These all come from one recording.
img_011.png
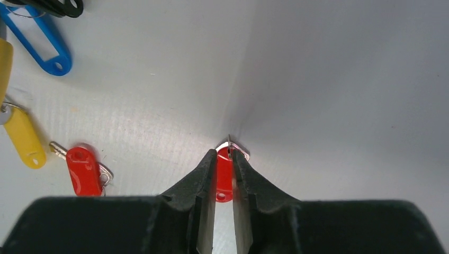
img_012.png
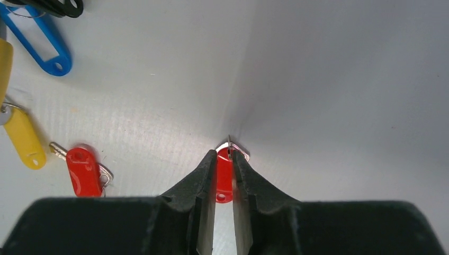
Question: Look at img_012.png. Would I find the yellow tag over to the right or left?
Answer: left

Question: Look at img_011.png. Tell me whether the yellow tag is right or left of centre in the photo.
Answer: left

